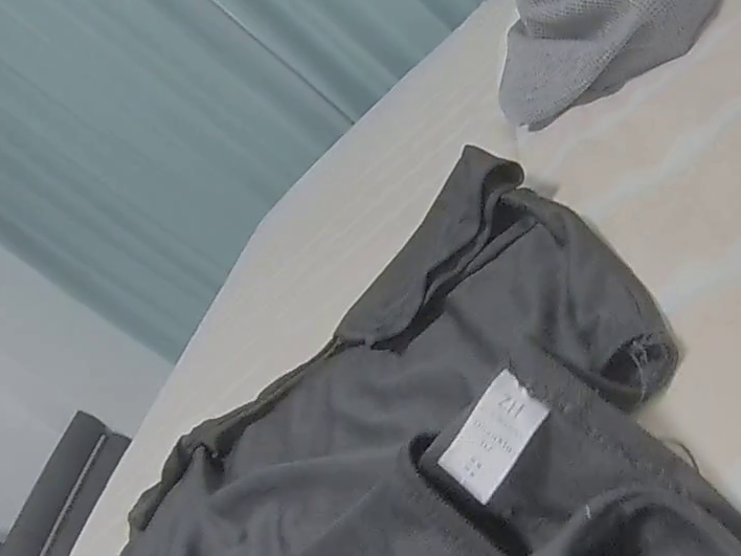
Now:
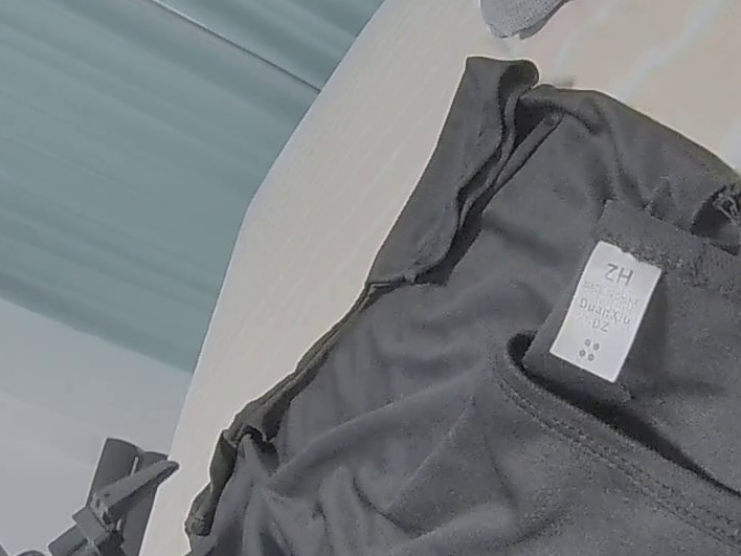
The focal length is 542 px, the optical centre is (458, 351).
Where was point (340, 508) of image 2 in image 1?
[261, 542]
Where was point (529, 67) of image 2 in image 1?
[515, 168]
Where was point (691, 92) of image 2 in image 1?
[650, 228]
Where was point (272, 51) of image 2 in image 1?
[318, 74]
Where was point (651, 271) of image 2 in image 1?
[539, 409]
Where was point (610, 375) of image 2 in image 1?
[483, 494]
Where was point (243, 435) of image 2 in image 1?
[197, 447]
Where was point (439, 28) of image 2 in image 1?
[466, 96]
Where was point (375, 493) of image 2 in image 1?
[292, 537]
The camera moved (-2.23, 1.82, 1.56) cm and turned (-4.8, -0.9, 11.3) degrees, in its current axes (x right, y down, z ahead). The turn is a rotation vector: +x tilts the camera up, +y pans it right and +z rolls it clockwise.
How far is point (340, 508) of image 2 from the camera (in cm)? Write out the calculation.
In image 1: (261, 542)
Lens distortion: too large to triangulate
Depth ≈ 28.2 cm
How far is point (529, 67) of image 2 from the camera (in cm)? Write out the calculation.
In image 1: (515, 168)
Lens distortion: too large to triangulate
Depth ≈ 25.2 cm
